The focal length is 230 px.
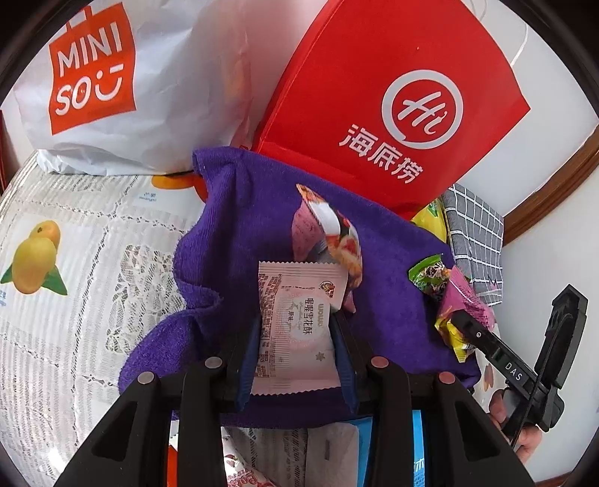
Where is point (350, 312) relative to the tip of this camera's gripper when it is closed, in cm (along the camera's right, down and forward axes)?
(4.8, 1.0, 6.2)

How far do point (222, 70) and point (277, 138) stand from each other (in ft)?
0.275

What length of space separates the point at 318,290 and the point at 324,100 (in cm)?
14.9

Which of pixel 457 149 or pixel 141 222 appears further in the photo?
pixel 457 149

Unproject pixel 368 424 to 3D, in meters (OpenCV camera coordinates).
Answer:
(0.040, 0.090, 0.098)

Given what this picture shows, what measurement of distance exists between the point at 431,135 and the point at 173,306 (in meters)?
0.259

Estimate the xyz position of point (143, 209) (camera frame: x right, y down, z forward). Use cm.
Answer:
(-12.2, -4.1, 15.4)

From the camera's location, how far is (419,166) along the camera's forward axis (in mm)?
202

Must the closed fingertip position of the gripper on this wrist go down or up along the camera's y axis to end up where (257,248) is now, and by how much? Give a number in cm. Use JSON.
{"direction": "up", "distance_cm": 4.4}

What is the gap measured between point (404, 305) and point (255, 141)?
237 mm

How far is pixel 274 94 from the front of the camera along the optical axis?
0.639 ft

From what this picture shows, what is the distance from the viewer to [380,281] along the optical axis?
23.4 centimetres

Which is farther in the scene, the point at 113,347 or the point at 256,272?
the point at 256,272

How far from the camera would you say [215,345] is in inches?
4.90

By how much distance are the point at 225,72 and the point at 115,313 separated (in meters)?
0.181

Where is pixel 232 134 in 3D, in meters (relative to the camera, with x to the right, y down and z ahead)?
(-0.059, -0.118, 0.188)

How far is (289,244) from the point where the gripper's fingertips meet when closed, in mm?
85

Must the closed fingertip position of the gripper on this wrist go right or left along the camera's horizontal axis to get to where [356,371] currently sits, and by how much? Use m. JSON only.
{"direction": "right", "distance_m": 0.021}

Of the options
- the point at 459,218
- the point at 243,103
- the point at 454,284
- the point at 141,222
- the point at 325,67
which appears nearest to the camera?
the point at 325,67

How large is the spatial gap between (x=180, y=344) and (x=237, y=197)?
126 millimetres

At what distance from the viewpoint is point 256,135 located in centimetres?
21.7

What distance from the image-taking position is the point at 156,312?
0.127 metres

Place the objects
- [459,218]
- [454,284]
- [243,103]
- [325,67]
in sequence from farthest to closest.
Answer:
[459,218] → [454,284] → [243,103] → [325,67]

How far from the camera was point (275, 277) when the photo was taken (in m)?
0.122

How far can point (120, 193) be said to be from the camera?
149 mm

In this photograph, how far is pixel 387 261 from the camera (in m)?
0.254

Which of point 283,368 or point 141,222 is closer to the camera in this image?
point 283,368
